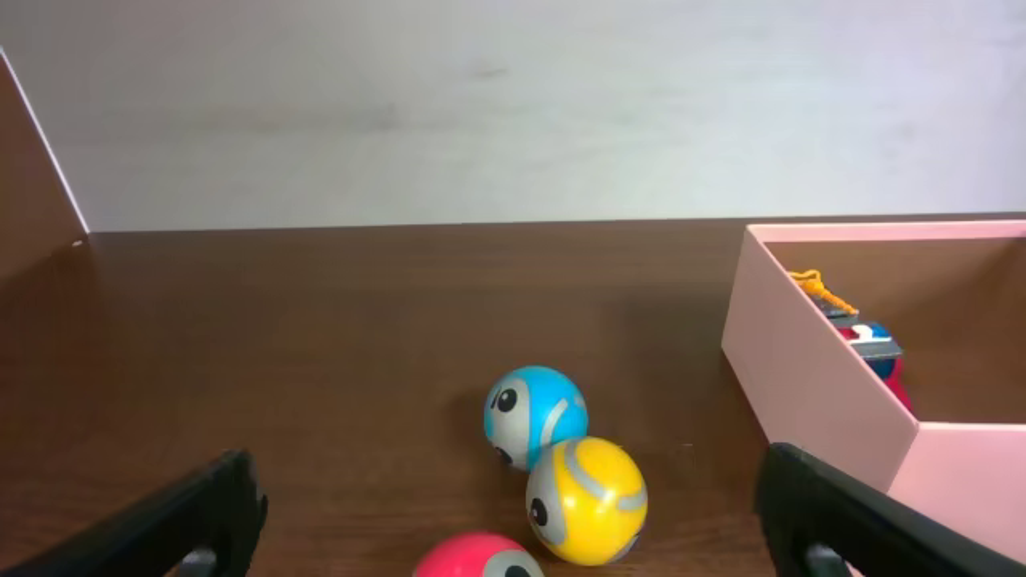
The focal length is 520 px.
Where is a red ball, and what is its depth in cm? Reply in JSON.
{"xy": [475, 553], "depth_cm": 20.4}
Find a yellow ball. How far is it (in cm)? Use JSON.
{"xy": [585, 486], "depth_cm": 23.2}
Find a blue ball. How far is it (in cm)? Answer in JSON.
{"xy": [536, 411], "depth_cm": 27.6}
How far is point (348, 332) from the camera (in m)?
0.44
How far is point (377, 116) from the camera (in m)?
0.57
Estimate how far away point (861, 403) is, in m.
0.23
